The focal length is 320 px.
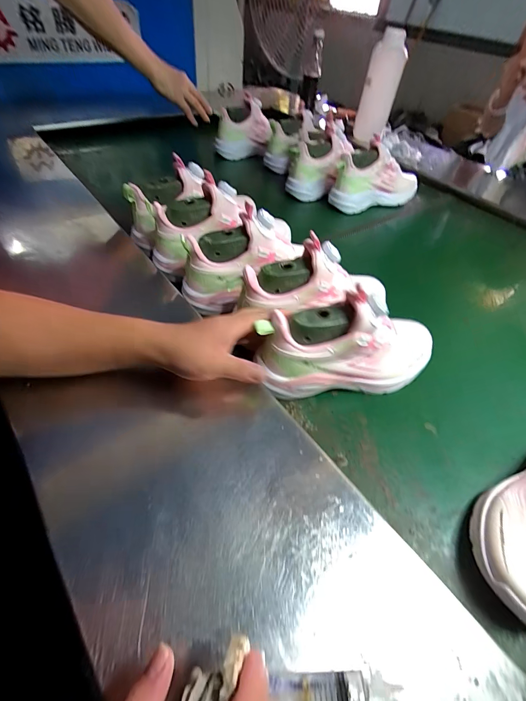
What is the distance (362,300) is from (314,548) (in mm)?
237

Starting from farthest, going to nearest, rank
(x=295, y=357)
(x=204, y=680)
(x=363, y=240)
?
(x=363, y=240)
(x=295, y=357)
(x=204, y=680)

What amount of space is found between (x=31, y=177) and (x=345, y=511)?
4.421 ft

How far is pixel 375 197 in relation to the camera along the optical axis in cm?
75.5

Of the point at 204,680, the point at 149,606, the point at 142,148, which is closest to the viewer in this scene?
the point at 204,680

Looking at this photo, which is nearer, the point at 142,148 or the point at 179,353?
the point at 179,353

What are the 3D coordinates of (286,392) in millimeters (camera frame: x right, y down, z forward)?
(28, 51, 392)

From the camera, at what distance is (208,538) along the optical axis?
268 mm

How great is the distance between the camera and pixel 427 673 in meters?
0.229

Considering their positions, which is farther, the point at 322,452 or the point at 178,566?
the point at 322,452

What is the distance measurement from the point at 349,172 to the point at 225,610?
764 mm

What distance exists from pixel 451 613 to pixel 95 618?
268 mm

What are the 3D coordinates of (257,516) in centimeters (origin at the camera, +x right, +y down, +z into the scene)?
(-0.5, 14.5, 28.5)

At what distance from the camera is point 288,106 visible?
4.213 feet

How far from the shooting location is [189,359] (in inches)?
12.58

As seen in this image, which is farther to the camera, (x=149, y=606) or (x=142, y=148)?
(x=142, y=148)

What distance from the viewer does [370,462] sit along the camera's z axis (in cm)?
36.6

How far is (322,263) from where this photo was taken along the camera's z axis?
1.287ft

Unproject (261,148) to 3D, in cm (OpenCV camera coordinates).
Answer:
(-0.3, -57.3, 92.4)

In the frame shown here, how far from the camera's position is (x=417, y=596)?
25.9 cm

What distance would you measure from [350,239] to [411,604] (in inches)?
24.97

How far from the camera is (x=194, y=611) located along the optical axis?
0.784 feet

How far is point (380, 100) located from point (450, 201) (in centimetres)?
39.6
